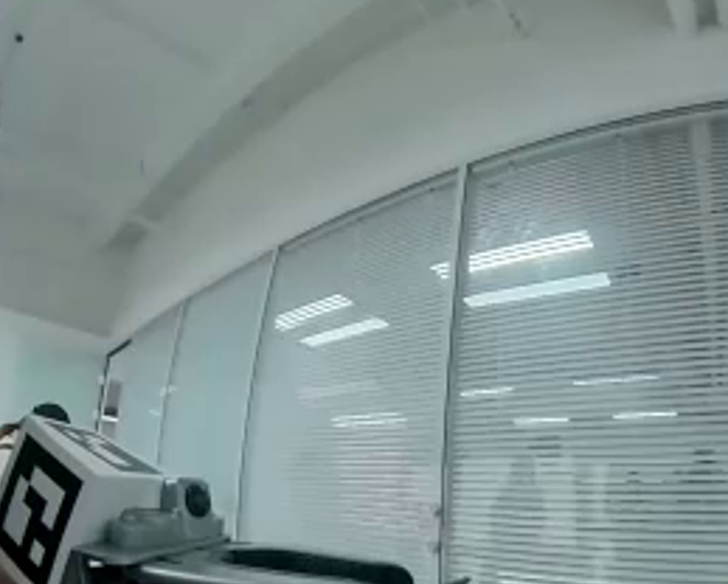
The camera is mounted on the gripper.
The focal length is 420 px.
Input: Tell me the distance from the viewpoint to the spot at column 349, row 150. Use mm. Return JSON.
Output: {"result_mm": 2299}
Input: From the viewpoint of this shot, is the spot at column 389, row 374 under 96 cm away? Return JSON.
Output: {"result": false}
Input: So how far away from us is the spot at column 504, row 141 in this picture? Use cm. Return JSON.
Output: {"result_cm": 153.8}
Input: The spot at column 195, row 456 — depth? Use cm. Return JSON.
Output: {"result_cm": 240.4}
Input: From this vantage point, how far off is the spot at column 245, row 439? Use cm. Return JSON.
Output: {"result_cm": 203.3}
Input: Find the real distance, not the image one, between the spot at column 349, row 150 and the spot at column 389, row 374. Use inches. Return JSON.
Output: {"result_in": 50.9}
